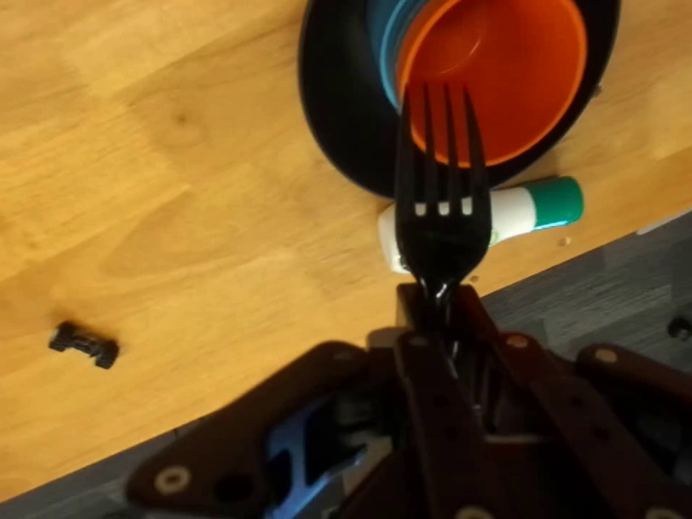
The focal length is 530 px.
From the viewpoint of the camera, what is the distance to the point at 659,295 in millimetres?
1734

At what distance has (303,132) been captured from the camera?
35.7 cm

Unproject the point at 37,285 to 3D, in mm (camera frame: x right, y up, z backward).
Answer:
(-230, -19, -390)

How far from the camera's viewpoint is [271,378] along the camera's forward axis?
0.111m

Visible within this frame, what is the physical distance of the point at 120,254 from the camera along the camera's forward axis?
38.8cm

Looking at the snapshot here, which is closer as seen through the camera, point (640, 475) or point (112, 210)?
point (640, 475)

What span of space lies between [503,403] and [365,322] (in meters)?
0.363

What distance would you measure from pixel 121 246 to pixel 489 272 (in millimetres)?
304

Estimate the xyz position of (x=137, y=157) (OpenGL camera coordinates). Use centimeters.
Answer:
(-13.7, 6.7, -34.4)

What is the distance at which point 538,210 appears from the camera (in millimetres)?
393

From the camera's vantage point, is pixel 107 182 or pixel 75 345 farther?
pixel 75 345

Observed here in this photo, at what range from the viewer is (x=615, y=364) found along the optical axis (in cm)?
11.7

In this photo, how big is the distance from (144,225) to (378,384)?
0.994 feet

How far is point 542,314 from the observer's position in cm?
170.4

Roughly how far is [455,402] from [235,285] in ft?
1.144

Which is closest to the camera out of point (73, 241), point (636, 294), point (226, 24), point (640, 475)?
point (640, 475)

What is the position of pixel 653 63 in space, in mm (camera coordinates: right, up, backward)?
(213, 137, -371)

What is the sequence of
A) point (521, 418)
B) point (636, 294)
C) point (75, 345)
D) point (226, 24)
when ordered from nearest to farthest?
point (521, 418), point (226, 24), point (75, 345), point (636, 294)

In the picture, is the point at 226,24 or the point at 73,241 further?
the point at 73,241

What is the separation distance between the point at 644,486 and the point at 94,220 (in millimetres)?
369

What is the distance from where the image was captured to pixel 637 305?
1754 millimetres

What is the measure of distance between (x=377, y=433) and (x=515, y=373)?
0.035 meters

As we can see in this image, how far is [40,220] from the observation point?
358mm
